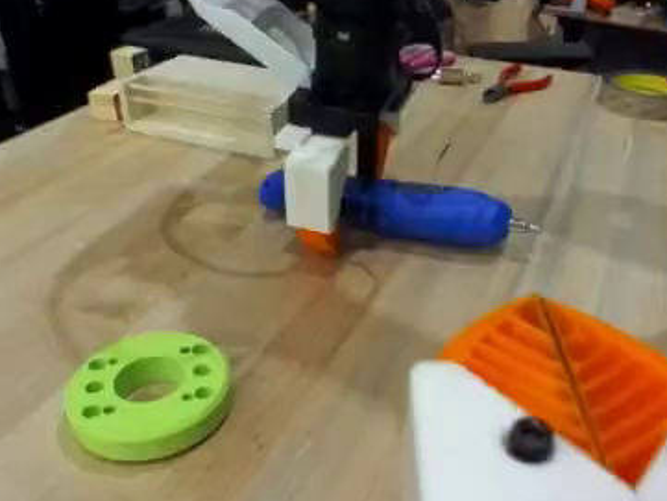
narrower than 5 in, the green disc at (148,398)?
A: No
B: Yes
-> B
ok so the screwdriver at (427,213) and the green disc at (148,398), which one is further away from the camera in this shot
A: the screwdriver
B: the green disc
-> A
